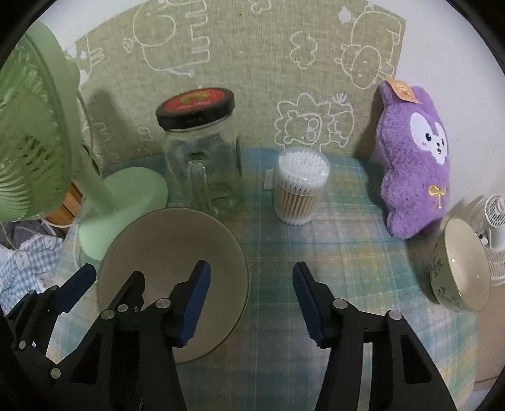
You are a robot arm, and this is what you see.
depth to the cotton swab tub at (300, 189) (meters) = 0.18
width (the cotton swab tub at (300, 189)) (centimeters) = 5
